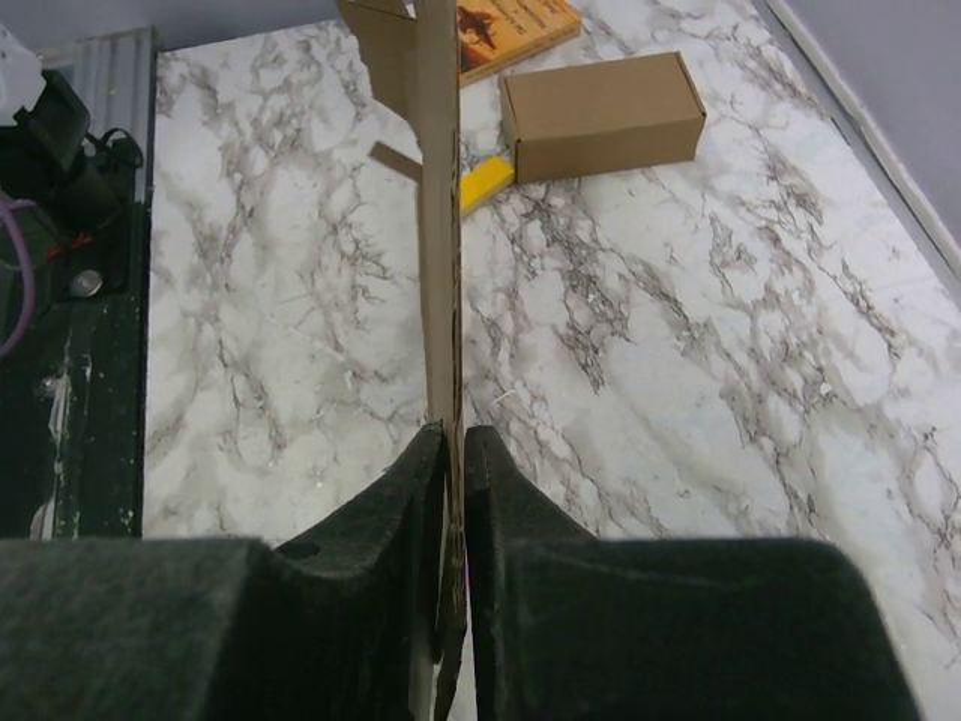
Vertical direction only, in the image: which way is the small yellow block at pixel (491, 176) from the orange booklet, up or down?
down
Would the cardboard box at pixel (622, 113) turn out too wide for fingers spreading to 7 inches? Yes or no?
No
If the cardboard box at pixel (622, 113) had to go to where the orange booklet at pixel (502, 30) is, what would the move be in the camera's left/right, up/down and forward/back directions? Use inches. A rough figure will do.
left 4; up 5; forward 4
